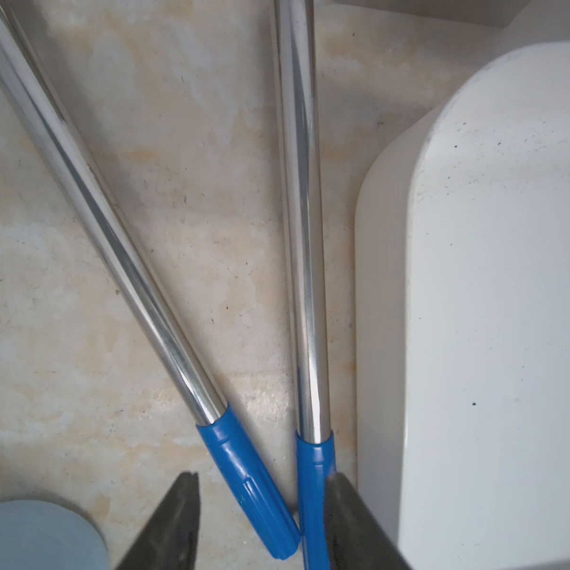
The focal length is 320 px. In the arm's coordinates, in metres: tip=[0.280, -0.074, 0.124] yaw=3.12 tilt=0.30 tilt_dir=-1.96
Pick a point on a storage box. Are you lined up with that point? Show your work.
Storage box: pixel (525, 297)
Spot straight below the gripper: (228, 342)
Offset right in the picture ≈ 0.197 m
Offset up in the picture ≈ 0.024 m
Picture right, in the arm's axes = (cos(yaw), sin(yaw)) = (cos(3.12), sin(3.12)) = (-1.000, 0.022)
Picture up, in the arm's axes = (-sin(yaw), cos(yaw)) = (-0.022, -1.000)
Move = offset right · picture right + offset up · picture up = 0.197 · (-1.000, 0.022) + 0.024 · (-0.022, -1.000) = (-0.198, -0.020) m
Goal = tip + move = (0.280, -0.074) + (-0.198, -0.020) = (0.082, -0.094) m
Distance to move = √((-0.198)² + (-0.020)²) = 0.199 m
Lined up (within 0.02 m)? 0.199 ≥ 0.02, so no
